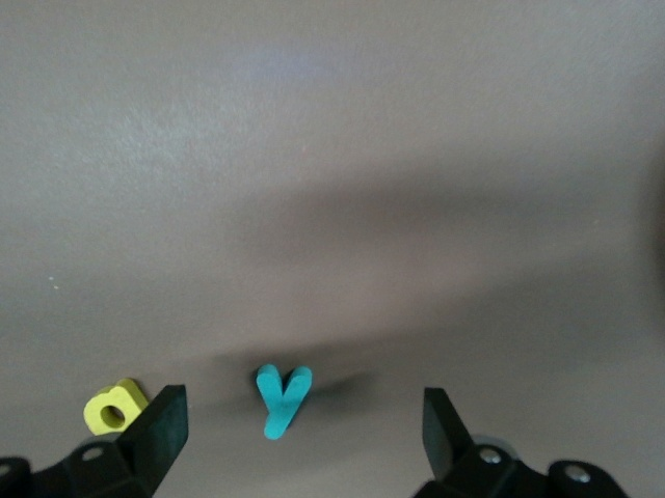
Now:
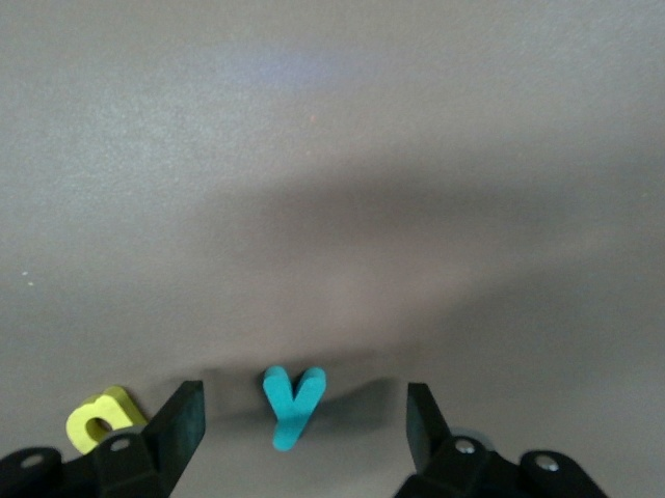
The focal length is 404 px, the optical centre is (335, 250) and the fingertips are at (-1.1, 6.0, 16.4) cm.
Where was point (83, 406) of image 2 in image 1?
[99, 395]
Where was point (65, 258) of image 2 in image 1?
[86, 266]
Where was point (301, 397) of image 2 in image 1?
[290, 392]
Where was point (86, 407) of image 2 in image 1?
[101, 396]
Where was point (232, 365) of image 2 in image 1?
[230, 361]
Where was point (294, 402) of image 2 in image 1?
[283, 397]
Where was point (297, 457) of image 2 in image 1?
[286, 444]
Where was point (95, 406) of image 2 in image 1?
[109, 395]
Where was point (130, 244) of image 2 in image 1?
[142, 255]
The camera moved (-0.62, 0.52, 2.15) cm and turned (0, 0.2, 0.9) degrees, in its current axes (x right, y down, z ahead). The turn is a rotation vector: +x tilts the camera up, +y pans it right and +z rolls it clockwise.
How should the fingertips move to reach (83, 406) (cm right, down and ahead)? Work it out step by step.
In image 1: (99, 395)
Lens distortion: small
Without the rotation = (99, 395) rotated by (0, -0.2, -0.9) degrees = (99, 399)
Disparity in x = 99 - 83 = 16 px
Pixels from centre = 99 - 335 = -236 px
Depth = (focal length · move right - pixels from centre · move ahead) / disparity = (404 · (-0.62) - (-236) · 2.15) / 16 = (-250.48 - (-507.4)) / 16 = 256.92 / 16 = 16.1 cm
Right of the camera ≈ -10.2 cm
Down from the camera ≈ 6.3 cm
Offset = (right, down, depth) - fingertips = (-10.2, 6.3, 16.1) - (-1.1, 6.0, 16.4) = (-9.1, 0.3, -0.3) cm
Is that point where the fingertips would close? no
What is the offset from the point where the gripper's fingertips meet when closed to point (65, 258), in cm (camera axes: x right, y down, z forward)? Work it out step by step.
In image 1: (86, 266)
Lens distortion: small
Without the rotation = (86, 266) rotated by (0, -0.2, -0.9) degrees = (84, 270)
Disparity in x = 84 - 65 = 19 px
Pixels from centre = 84 - 335 = -251 px
Depth = (focal length · move right - pixels from centre · move ahead) / disparity = (404 · (-0.62) - (-251) · 2.15) / 19 = (-250.48 - (-539.65)) / 19 = 289.17 / 19 = 15.2 cm
Right of the camera = (x - centre x) · depth / focal length = (65 - 335) · 15.2 / 404 = -10.2 cm
Down from the camera = (y - centre y) · depth / focal length = (258 - 250) · 15.2 / 404 = 0.3 cm
Offset = (right, down, depth) - fingertips = (-10.2, 0.3, 15.2) - (-1.1, 6.0, 16.4) = (-9.1, -5.7, -1.2) cm
Is that point where the fingertips would close? no
